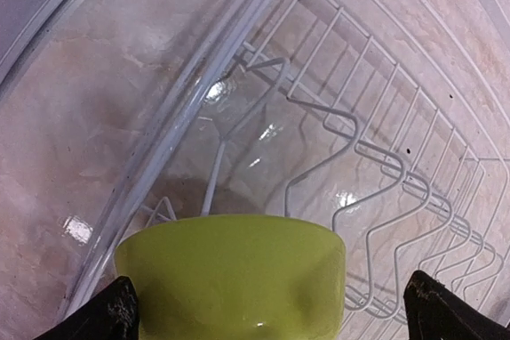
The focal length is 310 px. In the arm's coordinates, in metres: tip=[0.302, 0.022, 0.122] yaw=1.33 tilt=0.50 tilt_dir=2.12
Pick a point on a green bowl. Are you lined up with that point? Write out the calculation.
Green bowl: at (227, 283)
Where the gripper would land: (270, 295)
Offset right in the picture ≈ -0.015 m
Offset up in the picture ≈ 0.011 m
Picture right, in the arm's axes = (cos(yaw), sin(yaw)) = (cos(1.33), sin(1.33)) = (0.238, 0.971)
Picture up, in the arm's axes = (-sin(yaw), cos(yaw)) = (-0.971, 0.238)
Move = offset right · picture right + offset up · picture up = -0.015 · (0.238, 0.971) + 0.011 · (-0.971, 0.238) = (-0.014, -0.012) m
Target = tip + move = (0.302, 0.022) + (-0.014, -0.012) = (0.288, 0.010) m
Length of the move = √((-0.014)² + (-0.012)²) = 0.018 m
Lined up (within 0.02 m)? 0.018 < 0.02, so yes
